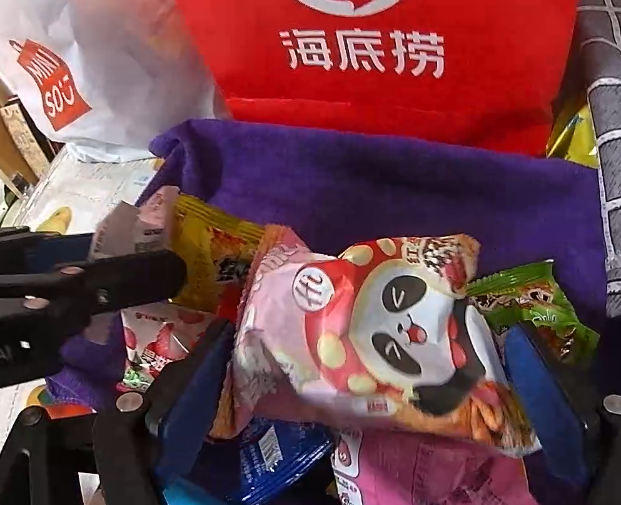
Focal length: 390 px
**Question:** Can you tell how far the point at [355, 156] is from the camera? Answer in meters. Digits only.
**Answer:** 0.234

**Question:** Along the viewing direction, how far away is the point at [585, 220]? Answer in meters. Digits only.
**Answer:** 0.170

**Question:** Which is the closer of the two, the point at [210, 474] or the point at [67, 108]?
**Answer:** point at [210, 474]

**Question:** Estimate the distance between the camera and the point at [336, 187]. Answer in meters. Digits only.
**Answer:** 0.247

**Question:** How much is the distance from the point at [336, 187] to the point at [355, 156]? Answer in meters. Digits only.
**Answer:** 0.025

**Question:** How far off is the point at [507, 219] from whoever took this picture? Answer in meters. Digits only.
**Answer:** 0.202

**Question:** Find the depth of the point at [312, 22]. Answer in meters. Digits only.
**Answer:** 0.181

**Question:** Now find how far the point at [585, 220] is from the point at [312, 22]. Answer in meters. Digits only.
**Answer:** 0.185

